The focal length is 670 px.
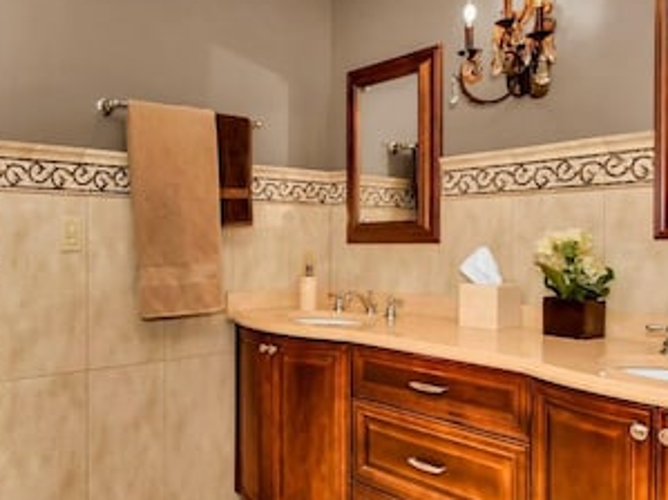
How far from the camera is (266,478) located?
247 centimetres

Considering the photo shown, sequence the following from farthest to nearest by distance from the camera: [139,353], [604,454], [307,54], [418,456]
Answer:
[307,54] → [139,353] → [418,456] → [604,454]

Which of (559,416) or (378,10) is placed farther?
(378,10)

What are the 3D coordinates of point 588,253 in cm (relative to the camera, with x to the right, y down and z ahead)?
(73, 0, 203)

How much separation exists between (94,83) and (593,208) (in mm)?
1720

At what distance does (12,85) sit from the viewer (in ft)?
6.84

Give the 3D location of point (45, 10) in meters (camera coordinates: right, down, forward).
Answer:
(-0.98, -0.82, 2.15)

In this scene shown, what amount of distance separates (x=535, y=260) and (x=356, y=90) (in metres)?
1.19

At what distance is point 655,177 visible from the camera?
202 centimetres

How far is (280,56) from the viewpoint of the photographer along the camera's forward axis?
113 inches

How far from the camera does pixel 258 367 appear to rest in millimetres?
2479

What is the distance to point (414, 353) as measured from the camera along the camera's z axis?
197cm

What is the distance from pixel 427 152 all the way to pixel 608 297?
0.86 metres

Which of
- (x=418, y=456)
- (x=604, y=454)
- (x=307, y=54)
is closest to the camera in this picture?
(x=604, y=454)

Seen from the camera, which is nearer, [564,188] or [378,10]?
[564,188]

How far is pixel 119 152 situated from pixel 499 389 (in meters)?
1.49

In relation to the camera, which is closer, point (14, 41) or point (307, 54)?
point (14, 41)

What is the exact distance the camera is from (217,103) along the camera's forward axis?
8.75 ft

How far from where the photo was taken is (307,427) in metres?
2.30

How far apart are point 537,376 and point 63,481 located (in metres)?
1.58

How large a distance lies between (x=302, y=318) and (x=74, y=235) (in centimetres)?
92

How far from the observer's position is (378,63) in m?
2.82

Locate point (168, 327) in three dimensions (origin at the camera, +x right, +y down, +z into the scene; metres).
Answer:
(-0.63, 0.29, 2.49)
